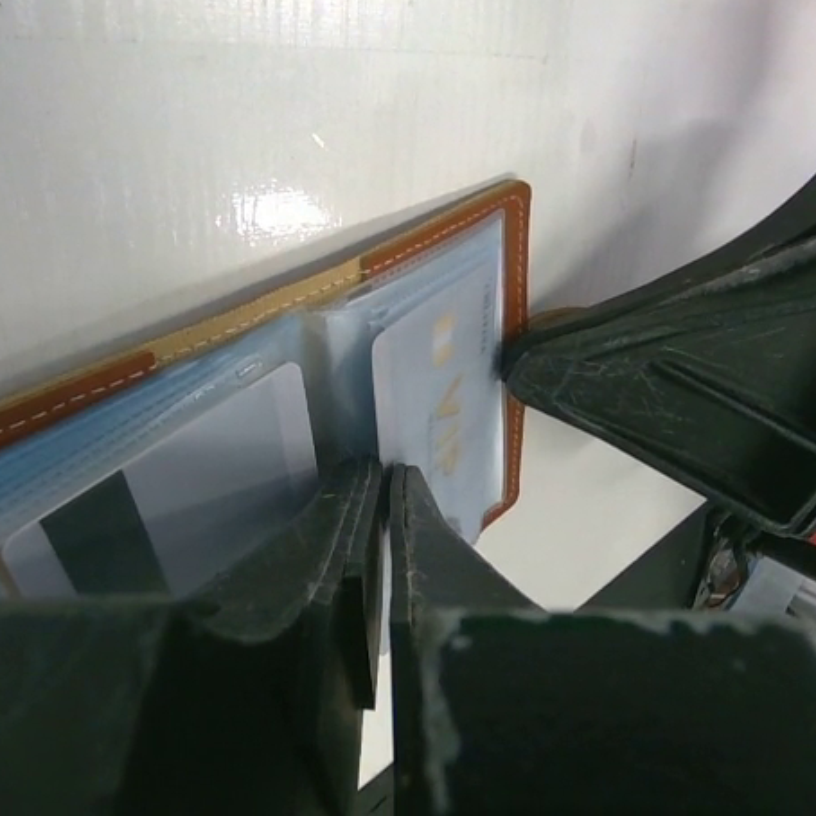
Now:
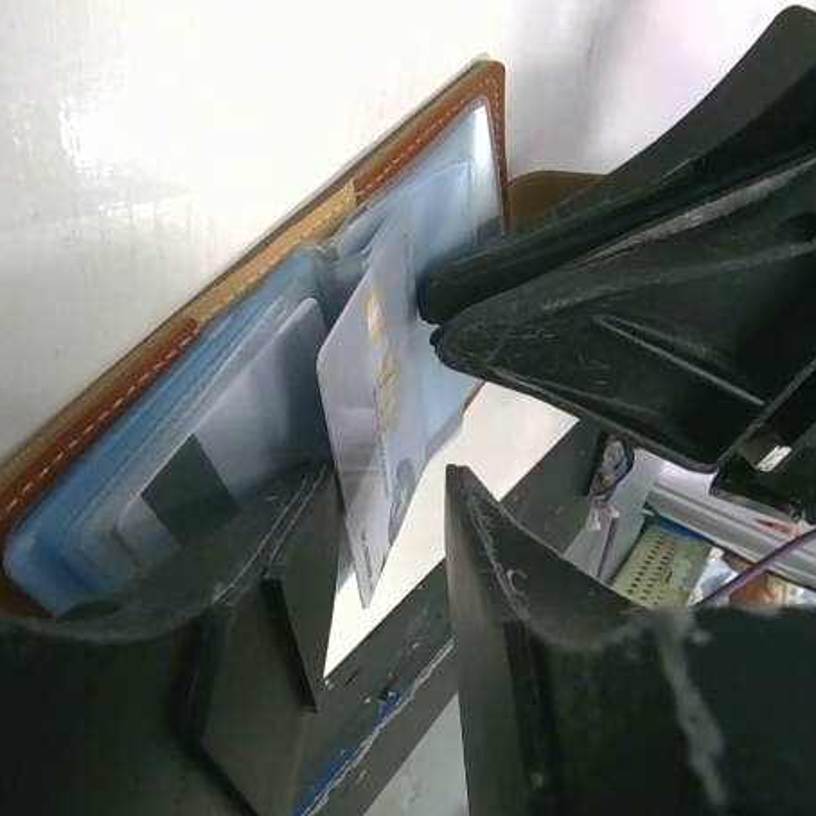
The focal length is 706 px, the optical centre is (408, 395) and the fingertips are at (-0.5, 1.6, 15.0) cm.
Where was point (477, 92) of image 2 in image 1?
[499, 205]
